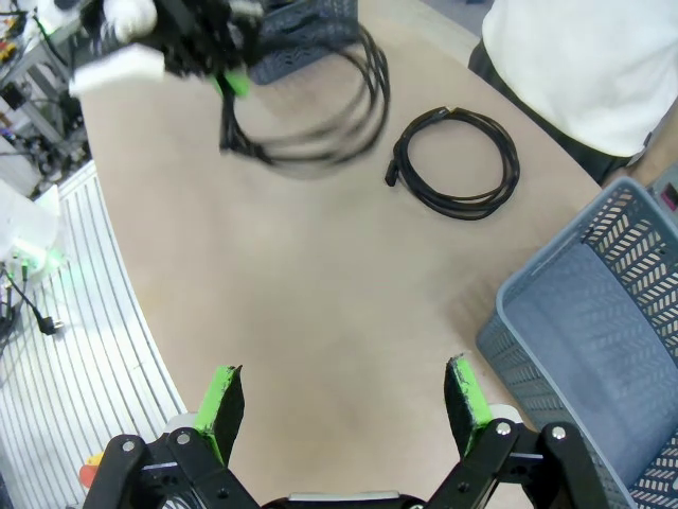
the point at (444, 449) or the point at (114, 190) farther away: the point at (114, 190)
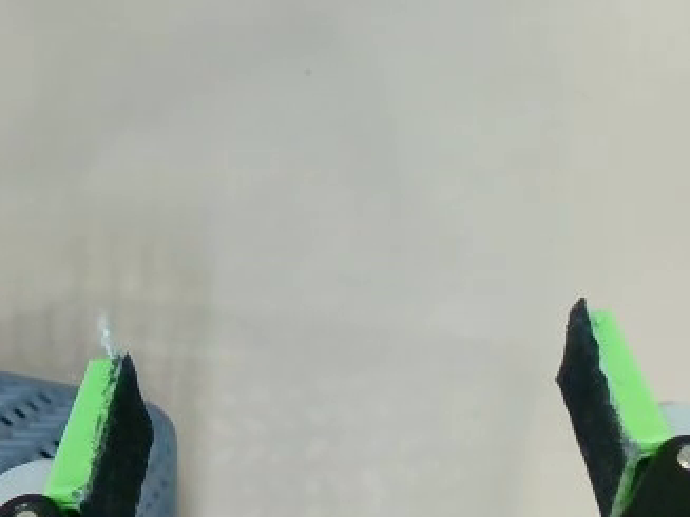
the point at (72, 507) or the point at (370, 361) farther away: the point at (370, 361)
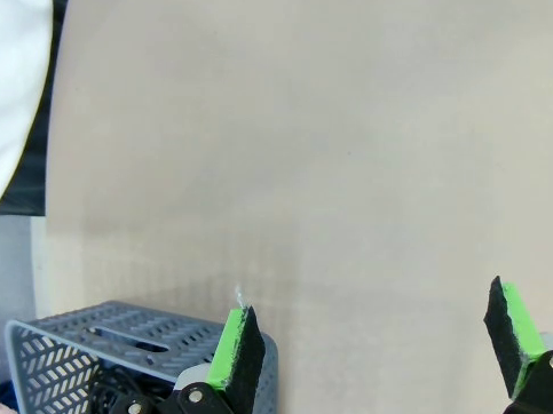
the point at (491, 212) or the point at (307, 278) farther away: the point at (307, 278)
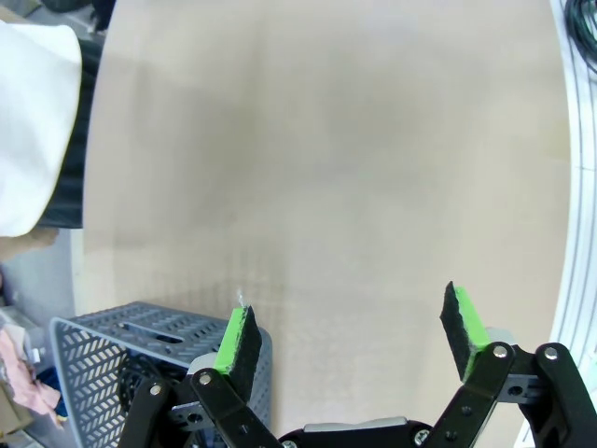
the point at (234, 337) or the point at (371, 126) farther away: the point at (371, 126)
